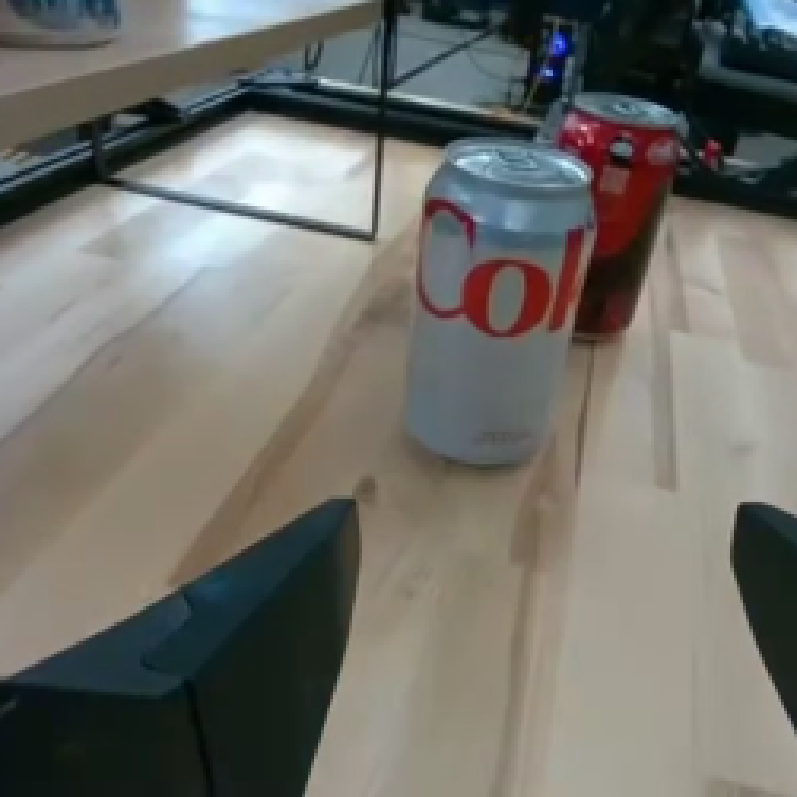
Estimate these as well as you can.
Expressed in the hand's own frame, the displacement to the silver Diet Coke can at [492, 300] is 7 mm to the left, 3 mm up and 159 mm forward.
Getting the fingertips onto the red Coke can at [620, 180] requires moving 58 mm to the right, 39 mm up and 276 mm forward.
